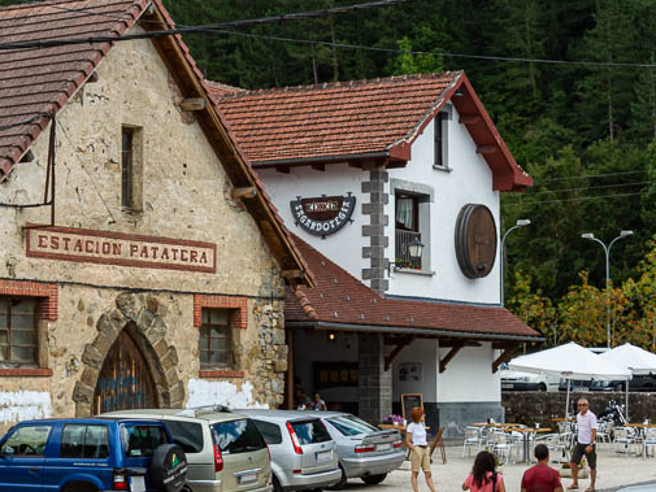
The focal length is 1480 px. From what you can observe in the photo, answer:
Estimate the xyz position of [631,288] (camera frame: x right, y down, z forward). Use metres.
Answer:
(14.52, 2.06, 71.74)

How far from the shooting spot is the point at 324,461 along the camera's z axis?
1015 inches

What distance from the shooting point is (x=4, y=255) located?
82.4ft

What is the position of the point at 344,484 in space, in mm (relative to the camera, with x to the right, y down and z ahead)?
(334, 4712, 29107)

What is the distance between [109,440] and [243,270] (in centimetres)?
1052

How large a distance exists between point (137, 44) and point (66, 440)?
9.98 metres

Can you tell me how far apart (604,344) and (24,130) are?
176 ft

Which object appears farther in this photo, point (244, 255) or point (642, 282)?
point (642, 282)

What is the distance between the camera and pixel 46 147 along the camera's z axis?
26030 millimetres

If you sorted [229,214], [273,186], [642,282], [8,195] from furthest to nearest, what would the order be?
[642,282], [273,186], [229,214], [8,195]

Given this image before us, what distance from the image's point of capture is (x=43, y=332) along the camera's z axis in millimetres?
25914

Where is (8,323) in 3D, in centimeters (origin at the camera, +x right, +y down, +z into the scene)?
(-558, 136, 2554)

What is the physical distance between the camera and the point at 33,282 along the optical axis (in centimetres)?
2562

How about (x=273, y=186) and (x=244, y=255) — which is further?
(x=273, y=186)

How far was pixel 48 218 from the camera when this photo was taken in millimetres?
26017

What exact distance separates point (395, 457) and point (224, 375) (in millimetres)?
3890

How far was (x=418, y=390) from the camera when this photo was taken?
131 feet

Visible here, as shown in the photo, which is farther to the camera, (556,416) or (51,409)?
(556,416)

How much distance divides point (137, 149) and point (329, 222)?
34.4 ft

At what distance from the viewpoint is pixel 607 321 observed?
71.9 metres

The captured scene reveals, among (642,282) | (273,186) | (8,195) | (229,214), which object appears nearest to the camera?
(8,195)

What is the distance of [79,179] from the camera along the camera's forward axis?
2683 centimetres

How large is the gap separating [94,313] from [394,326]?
10130mm
